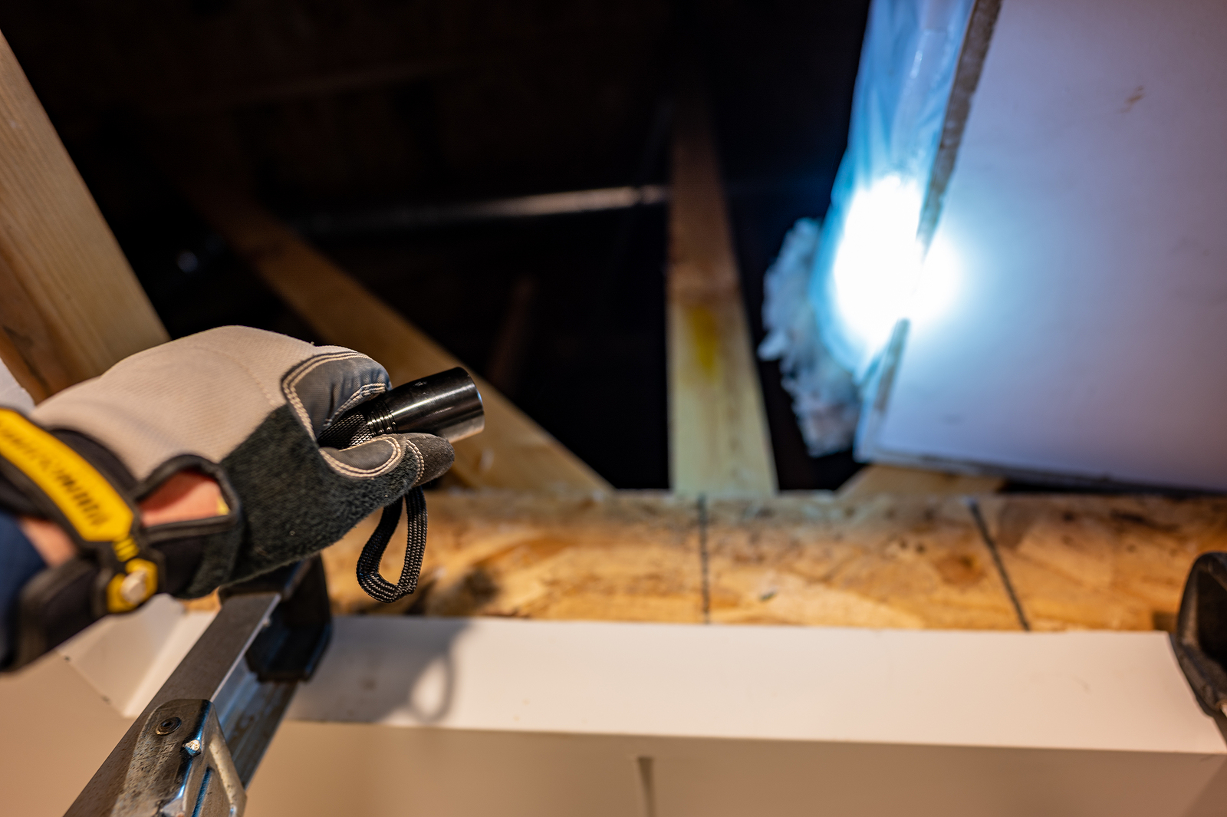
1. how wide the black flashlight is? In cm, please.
About 2.6cm.
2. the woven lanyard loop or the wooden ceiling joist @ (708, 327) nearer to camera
The woven lanyard loop.
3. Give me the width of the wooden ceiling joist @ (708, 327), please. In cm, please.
About 8.5cm.
